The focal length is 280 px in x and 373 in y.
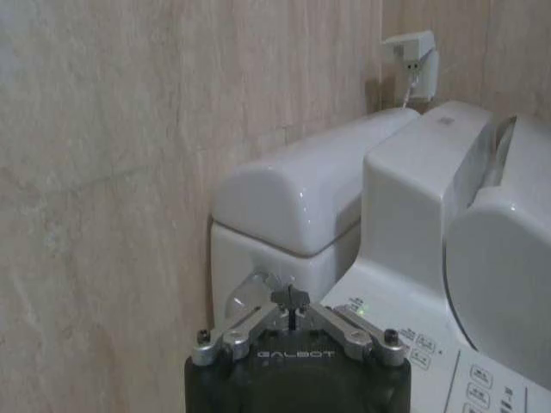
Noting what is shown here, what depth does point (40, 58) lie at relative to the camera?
235 mm

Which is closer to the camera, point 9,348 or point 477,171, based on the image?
point 9,348

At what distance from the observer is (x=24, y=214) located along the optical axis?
0.766 feet

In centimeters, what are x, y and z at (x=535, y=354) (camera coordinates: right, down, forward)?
(17.5, 7.4, 18.9)

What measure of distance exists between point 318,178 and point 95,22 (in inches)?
9.53

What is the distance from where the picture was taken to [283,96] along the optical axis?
1.598 feet

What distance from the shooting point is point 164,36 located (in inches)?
12.36

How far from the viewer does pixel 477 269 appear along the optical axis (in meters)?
0.200

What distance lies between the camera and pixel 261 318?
142 millimetres

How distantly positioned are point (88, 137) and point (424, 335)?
31.8 centimetres

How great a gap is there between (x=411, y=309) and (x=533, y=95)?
0.716 meters

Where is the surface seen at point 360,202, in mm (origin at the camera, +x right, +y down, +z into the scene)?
(95, -7, 325)

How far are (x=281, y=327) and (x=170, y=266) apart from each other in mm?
227

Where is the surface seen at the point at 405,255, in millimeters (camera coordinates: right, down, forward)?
(105, 28, 231)

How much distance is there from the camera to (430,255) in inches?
8.57

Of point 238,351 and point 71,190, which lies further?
point 71,190

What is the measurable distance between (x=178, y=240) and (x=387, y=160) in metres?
0.248

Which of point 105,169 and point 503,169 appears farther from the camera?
point 105,169

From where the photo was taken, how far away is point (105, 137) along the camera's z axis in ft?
0.904

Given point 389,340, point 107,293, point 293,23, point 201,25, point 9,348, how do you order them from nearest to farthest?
1. point 389,340
2. point 9,348
3. point 107,293
4. point 201,25
5. point 293,23

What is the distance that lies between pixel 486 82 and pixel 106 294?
87.6cm

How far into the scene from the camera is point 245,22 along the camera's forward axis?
0.406 meters

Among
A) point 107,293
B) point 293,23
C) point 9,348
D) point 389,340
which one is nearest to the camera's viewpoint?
point 389,340
